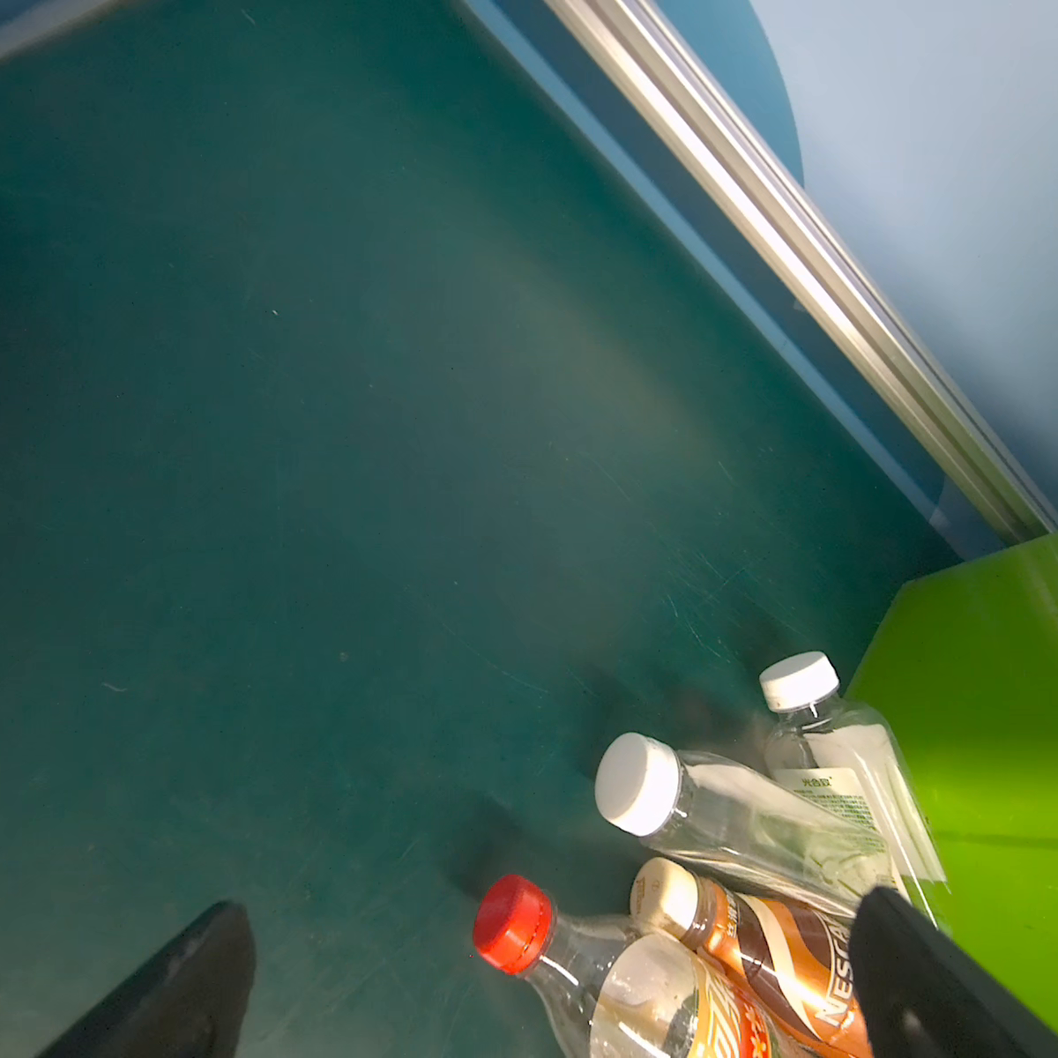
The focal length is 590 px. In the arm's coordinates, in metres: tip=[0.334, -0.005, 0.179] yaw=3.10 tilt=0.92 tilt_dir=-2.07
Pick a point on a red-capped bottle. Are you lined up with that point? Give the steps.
Red-capped bottle: pixel (592, 979)
Where the gripper would land, going straight down: (317, 848)
Offset right in the picture ≈ 0.098 m
Offset up in the picture ≈ -0.045 m
Picture right, in the arm's axes = (cos(yaw), sin(yaw)) = (cos(3.10), sin(3.10)) = (-0.999, 0.042)
Picture up, in the arm's axes = (-sin(yaw), cos(yaw)) = (-0.042, -0.999)
Move = offset right * picture right + offset up * picture up = 0.098 * (-0.999, 0.042) + (-0.045) * (-0.042, -0.999) = (-0.096, 0.049) m
New position = tip + move = (0.334, -0.005) + (-0.096, 0.049) = (0.238, 0.044) m
Distance to move = sqrt((-0.096)^2 + 0.049^2) = 0.108 m
Lined up (within 0.02 m)? 0.108 >= 0.02, so no
